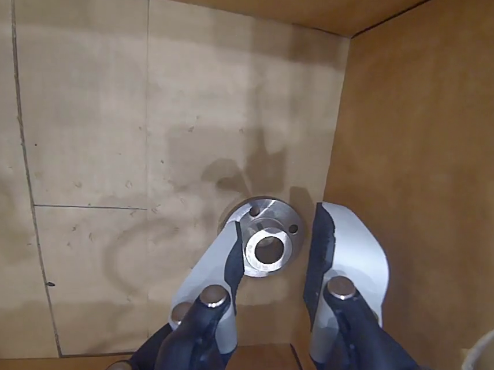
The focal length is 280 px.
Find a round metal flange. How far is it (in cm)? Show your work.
Pixel: (271, 228)
Edges: (256, 199), (281, 269)
Apparent size = √((281 - 256)² + (269 - 199)²) = 74 px
Physical size ≈ 5.1 cm
Distance from the camera = focal length · physical size / apparent size = 280 · 5.1 / 74 = 19.3 cm
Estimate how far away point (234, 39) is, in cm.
15.0
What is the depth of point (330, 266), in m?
0.091
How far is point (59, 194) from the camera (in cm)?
15.1
